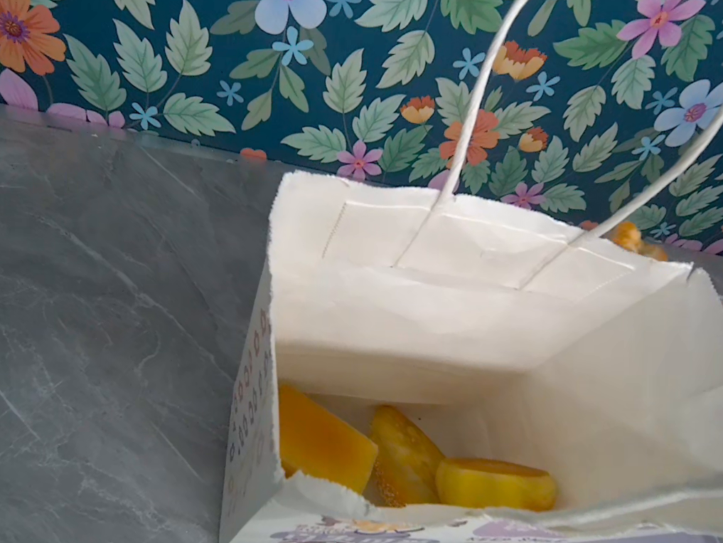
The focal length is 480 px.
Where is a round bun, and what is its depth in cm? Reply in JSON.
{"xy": [495, 485], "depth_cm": 31.2}
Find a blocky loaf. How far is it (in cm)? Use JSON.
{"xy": [323, 445], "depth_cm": 34.0}
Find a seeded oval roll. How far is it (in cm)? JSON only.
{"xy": [404, 454], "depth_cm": 37.8}
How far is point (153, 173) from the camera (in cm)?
51.0
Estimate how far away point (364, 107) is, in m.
0.545
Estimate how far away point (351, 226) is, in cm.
21.2
